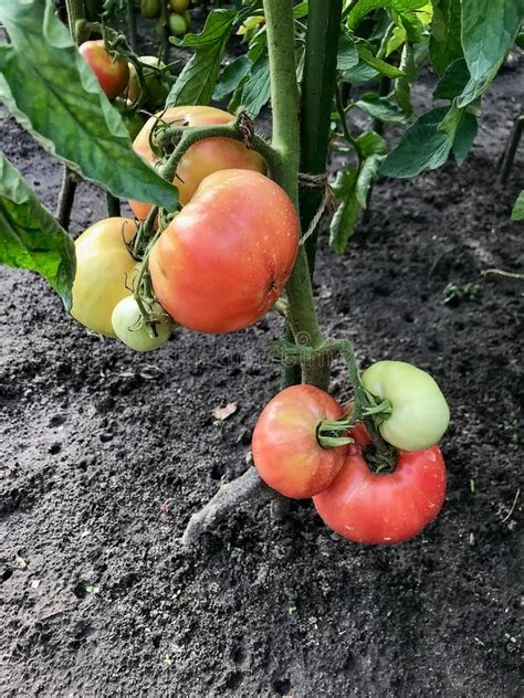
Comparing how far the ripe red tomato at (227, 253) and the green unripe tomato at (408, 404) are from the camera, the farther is the green unripe tomato.
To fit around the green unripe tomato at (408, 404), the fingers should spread 65 mm.
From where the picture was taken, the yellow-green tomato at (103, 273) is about 694 mm away.
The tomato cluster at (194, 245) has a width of 133 mm.
